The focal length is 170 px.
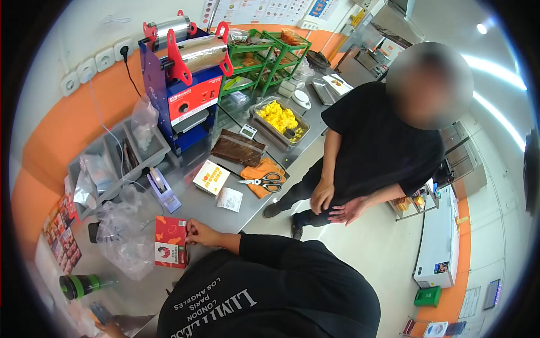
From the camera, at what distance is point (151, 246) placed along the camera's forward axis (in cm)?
43.0

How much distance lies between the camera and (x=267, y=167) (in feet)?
2.53

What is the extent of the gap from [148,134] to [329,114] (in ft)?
2.63

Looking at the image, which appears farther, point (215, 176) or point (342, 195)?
point (342, 195)

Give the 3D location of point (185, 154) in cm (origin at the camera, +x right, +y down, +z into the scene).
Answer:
(-39.6, -7.9, 70.7)

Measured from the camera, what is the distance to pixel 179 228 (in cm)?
49.5

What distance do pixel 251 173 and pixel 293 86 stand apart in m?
0.71

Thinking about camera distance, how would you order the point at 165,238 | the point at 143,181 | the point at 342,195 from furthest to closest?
the point at 342,195 > the point at 143,181 > the point at 165,238

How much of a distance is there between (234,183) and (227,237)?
250mm

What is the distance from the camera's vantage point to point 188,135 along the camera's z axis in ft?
2.05

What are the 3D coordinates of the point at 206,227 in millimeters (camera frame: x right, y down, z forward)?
(-227, 190, 533)

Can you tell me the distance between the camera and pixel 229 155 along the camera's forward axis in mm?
722

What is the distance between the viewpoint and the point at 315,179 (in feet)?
3.30

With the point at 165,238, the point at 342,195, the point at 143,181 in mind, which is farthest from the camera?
the point at 342,195

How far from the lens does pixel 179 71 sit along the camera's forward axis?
0.31m

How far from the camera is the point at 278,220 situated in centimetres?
156.8

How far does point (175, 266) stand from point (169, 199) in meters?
0.23

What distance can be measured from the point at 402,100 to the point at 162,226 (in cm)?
88.6

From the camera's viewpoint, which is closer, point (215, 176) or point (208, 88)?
point (208, 88)

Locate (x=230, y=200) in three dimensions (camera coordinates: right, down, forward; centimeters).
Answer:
(-16.2, 11.0, 63.4)

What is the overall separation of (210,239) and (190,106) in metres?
0.43

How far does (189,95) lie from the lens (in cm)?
43.5
